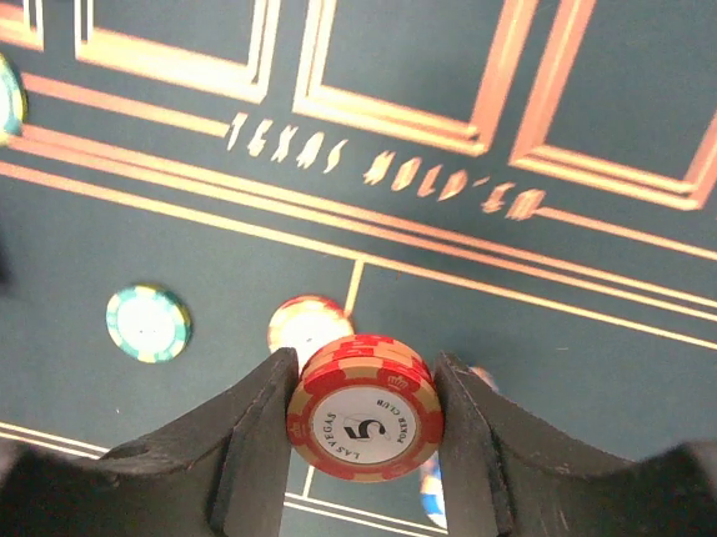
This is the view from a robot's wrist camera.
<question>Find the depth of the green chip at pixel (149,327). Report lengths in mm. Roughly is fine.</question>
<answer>238 mm or so.</answer>
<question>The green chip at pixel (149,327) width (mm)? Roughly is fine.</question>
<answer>Probably around 42 mm.</answer>
